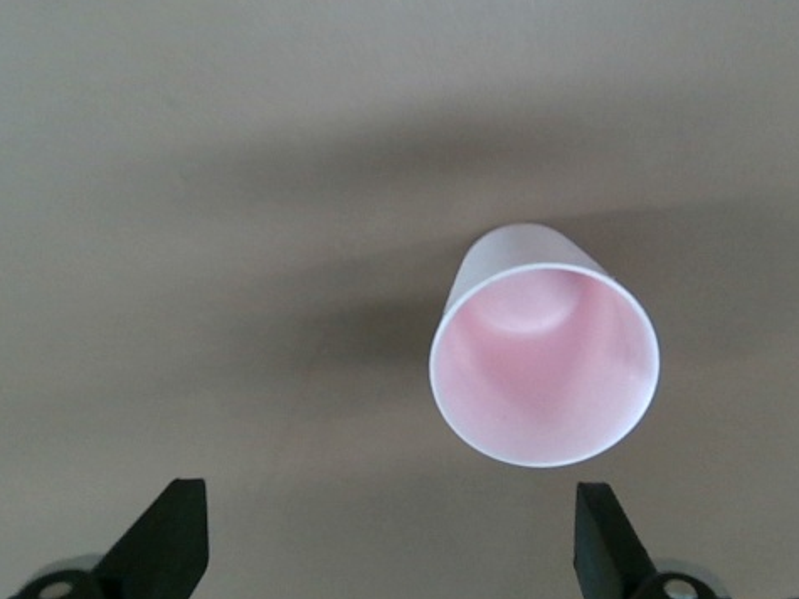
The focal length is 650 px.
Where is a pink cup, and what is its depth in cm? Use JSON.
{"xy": [535, 333], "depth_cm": 29.5}
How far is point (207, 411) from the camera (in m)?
0.32
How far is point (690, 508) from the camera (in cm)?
33.3
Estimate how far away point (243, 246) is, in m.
0.29
